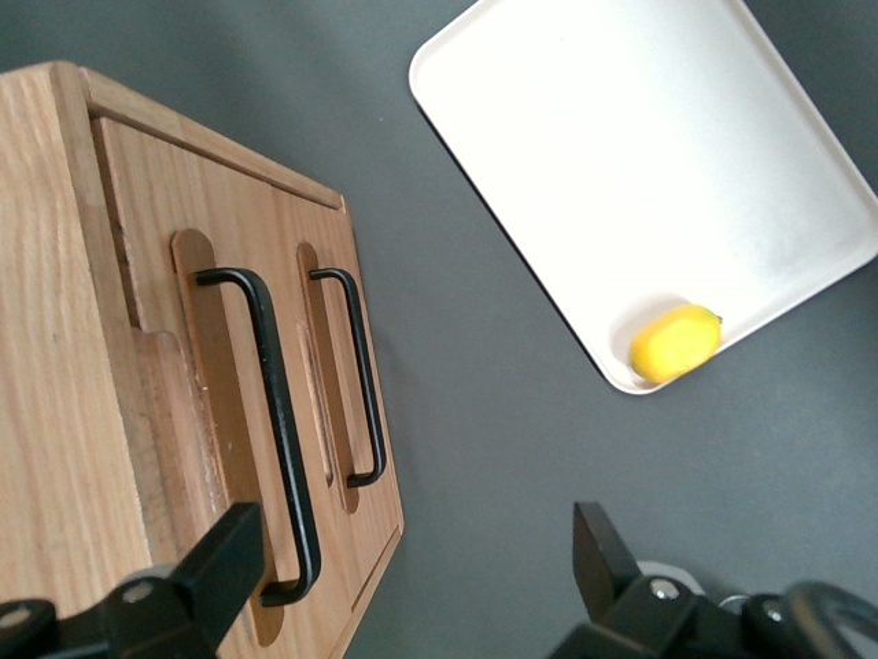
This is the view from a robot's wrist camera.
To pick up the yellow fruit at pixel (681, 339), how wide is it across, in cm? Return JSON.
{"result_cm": 5.0}

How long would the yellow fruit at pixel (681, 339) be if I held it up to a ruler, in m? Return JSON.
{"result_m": 0.082}

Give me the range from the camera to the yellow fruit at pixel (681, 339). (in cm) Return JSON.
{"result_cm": 43.8}

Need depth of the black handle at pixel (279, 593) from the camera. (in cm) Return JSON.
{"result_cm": 25.8}

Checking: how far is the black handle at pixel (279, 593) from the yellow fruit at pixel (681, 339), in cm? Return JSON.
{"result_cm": 35.2}

